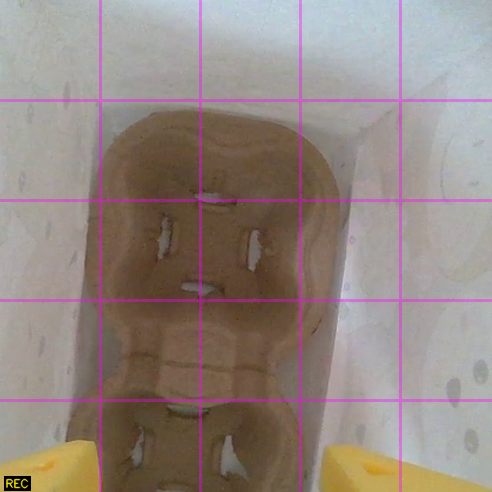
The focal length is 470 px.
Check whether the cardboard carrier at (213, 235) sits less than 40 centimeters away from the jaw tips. yes
